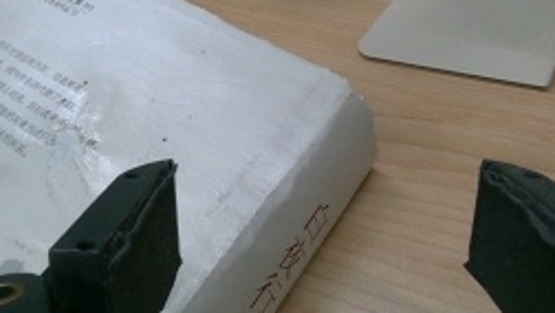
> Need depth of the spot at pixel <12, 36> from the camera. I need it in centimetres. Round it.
18 centimetres.
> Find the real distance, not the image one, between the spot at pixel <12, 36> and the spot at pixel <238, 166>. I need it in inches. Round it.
4 inches.
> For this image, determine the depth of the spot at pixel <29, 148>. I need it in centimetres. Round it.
15 centimetres.
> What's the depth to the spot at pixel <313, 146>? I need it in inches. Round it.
5 inches.
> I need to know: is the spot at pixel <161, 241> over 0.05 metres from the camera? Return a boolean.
True
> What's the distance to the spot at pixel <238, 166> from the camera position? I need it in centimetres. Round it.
14 centimetres.
